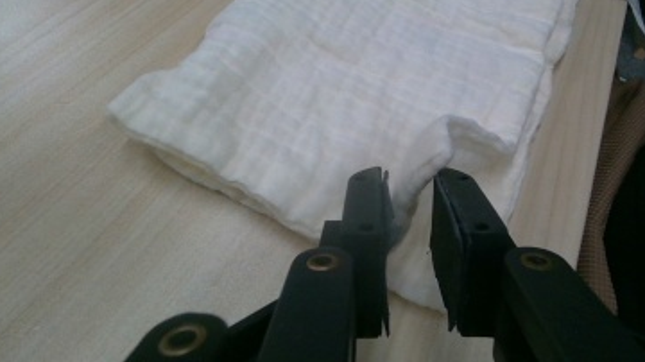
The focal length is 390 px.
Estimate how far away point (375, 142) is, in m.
0.154
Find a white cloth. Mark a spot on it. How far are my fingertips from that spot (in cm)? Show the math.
Where the fingertips would meet: pixel (404, 201), depth: about 11.4 cm
White cloth: pixel (371, 63), depth: about 17.2 cm
Forward = object depth - fingertip depth = 17.2 - 11.4 = 5.8 cm
Right of the fingertips: about -0.9 cm
Down from the fingertips: about -5.7 cm
Straight-line distance = sqrt(forward^2 + right^2 + down^2) = sqrt(5.8^2 + (-0.9)^2 + (-5.7)^2) = 8.2 cm
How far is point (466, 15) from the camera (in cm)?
20.2
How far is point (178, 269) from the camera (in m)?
0.121
